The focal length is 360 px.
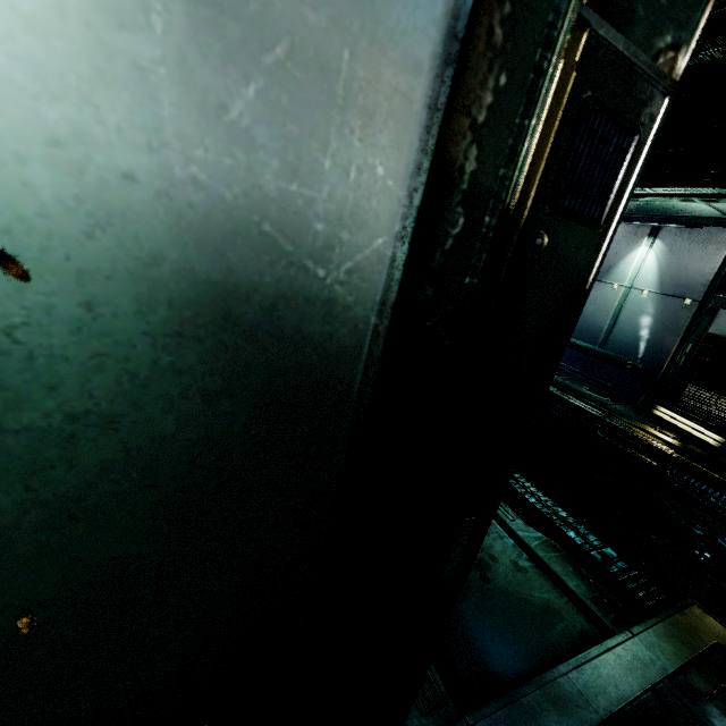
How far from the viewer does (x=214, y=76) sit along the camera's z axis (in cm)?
40

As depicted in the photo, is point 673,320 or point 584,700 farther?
point 673,320

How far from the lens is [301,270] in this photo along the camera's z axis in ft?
1.69

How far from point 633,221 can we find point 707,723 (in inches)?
429

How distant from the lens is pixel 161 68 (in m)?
0.38

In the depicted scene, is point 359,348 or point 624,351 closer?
point 359,348

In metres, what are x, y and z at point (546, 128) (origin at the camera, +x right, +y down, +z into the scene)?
(0.30, -0.38, 0.59)

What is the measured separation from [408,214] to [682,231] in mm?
12039

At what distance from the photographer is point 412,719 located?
1.90 m

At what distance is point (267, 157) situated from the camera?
0.45 meters

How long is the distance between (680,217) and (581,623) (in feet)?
31.8

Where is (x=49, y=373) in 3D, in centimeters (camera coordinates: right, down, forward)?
(-38, 1, 44)

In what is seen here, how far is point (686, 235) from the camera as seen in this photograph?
9.01 metres

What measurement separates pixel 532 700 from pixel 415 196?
2792mm

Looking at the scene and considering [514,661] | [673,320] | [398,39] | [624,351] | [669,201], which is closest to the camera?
[398,39]

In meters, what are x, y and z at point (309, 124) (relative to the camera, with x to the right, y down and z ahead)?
(-0.07, -0.30, 0.45)

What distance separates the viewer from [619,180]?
2.31 feet

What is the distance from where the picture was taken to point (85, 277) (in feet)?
1.37

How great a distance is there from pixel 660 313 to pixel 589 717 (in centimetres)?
1030

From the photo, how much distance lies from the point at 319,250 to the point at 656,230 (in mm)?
12421

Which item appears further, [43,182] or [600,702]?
[600,702]

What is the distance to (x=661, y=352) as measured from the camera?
30.6 feet

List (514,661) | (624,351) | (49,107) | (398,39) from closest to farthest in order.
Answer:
1. (49,107)
2. (398,39)
3. (514,661)
4. (624,351)
